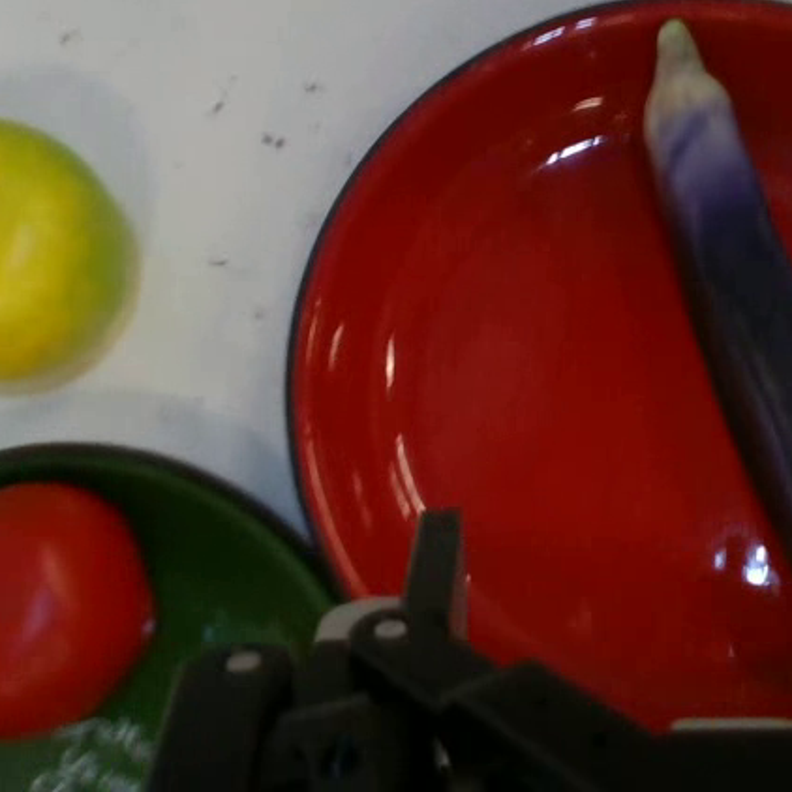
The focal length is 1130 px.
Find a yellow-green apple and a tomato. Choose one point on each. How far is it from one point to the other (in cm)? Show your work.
Yellow-green apple: pixel (4, 250), depth: about 34.2 cm
Tomato: pixel (19, 605), depth: about 32.0 cm
Offset across the image: about 10.2 cm
Depth offset = 34.2 - 32.0 = 2.2 cm
Total distance = sqrt(offset across the image^2 + depth offset^2) = sqrt(10.2^2 + 2.2^2) = 10.4 cm
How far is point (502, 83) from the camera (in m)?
0.38
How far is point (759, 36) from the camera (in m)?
0.37
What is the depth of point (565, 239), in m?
0.39
